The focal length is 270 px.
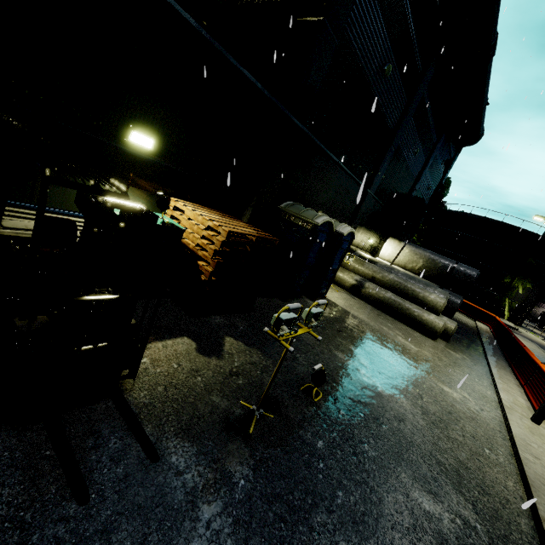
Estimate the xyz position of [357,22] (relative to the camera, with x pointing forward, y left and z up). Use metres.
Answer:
(8.34, -2.59, 7.65)

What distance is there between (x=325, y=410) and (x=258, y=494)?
77.9 inches

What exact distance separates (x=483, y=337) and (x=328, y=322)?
14.3m

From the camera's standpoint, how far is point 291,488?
305 centimetres

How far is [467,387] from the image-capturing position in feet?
26.8

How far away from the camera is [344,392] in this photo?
528 cm

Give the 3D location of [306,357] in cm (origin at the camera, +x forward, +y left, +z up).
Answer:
(596, -74, -185)

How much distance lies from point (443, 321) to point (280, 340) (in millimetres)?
11411

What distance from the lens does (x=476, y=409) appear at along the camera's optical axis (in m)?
7.00

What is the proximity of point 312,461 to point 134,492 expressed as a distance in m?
2.10

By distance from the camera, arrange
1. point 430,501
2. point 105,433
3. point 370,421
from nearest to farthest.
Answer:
point 105,433
point 430,501
point 370,421

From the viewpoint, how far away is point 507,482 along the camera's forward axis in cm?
471

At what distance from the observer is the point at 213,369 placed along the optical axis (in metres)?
4.38

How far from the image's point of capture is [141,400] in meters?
3.32

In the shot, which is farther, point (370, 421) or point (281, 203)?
point (281, 203)

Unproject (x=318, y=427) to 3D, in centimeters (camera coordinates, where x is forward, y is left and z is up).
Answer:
(410, -70, -234)

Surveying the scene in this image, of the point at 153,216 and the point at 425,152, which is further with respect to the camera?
the point at 425,152

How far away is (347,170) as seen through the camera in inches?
456

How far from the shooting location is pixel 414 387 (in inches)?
266

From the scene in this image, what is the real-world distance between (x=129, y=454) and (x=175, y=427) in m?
0.55

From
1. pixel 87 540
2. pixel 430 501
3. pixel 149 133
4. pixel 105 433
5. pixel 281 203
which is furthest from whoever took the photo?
pixel 281 203

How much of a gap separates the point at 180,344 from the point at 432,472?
444 cm
